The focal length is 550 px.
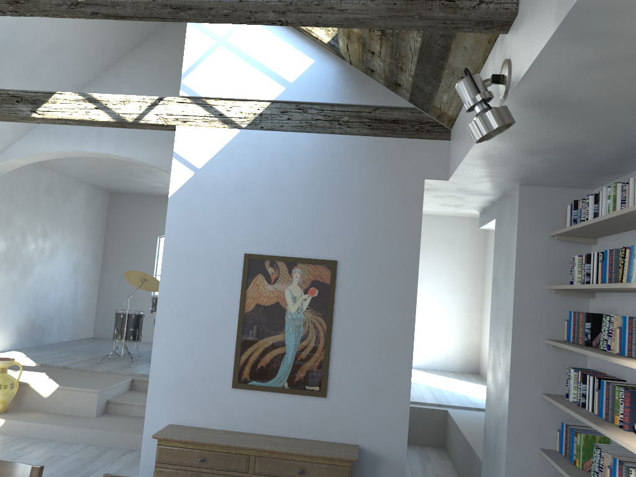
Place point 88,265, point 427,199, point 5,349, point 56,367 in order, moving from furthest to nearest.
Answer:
point 88,265 → point 5,349 → point 56,367 → point 427,199

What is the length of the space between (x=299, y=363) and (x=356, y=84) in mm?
2248

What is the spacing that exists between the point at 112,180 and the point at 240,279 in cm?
634

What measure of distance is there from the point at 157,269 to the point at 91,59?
19.9 ft

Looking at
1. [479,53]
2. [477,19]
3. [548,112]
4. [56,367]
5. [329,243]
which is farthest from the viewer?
[56,367]

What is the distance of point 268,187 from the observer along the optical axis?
4.40 meters

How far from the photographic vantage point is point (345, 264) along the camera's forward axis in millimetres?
4279

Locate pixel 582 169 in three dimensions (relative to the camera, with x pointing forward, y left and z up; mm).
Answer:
(3598, -1726, 448)

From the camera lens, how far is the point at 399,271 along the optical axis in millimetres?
4239

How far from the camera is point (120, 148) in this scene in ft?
19.3

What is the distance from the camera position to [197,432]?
4.11 meters

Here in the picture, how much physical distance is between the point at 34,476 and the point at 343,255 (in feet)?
8.40

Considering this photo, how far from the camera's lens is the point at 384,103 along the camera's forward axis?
4374mm

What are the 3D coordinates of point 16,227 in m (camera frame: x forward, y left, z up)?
(8.43, 4.62, 0.17)

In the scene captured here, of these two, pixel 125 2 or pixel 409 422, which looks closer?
pixel 125 2

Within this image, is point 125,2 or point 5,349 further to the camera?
point 5,349

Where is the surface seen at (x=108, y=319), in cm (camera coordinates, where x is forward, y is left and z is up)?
(1105, 420, -163)

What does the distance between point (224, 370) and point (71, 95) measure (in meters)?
2.64

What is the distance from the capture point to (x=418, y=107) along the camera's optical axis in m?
4.34

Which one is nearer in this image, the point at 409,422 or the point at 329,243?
the point at 329,243

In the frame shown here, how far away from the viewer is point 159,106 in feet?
15.0

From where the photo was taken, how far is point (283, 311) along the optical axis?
4.29 meters

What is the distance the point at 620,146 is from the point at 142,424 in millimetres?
5531
